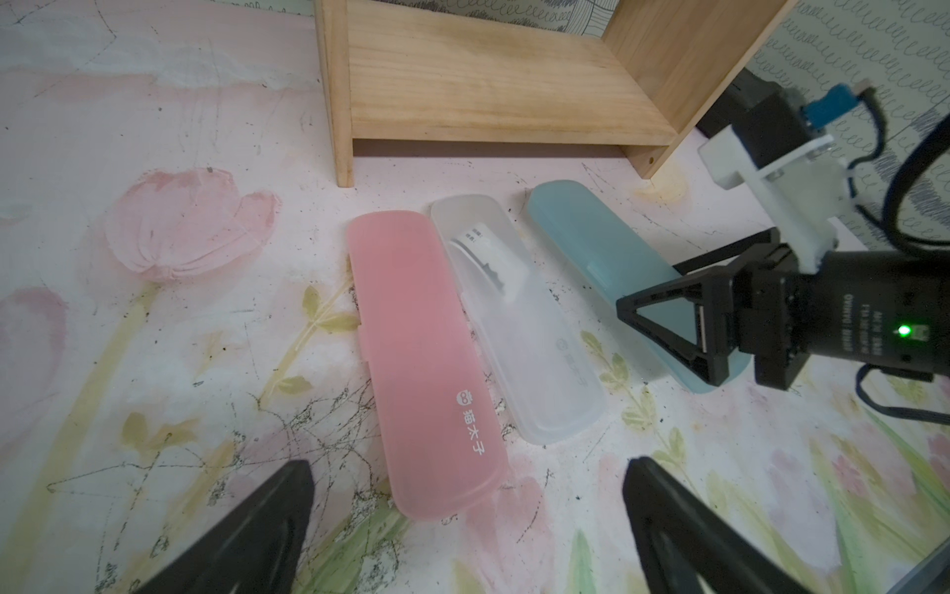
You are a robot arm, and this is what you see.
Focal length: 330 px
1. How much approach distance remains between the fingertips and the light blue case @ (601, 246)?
214 mm
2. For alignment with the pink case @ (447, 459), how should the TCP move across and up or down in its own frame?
left: 13 mm, then down: 88 mm
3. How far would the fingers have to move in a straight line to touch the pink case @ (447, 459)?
116 mm
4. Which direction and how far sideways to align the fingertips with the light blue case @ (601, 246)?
right: 117 mm
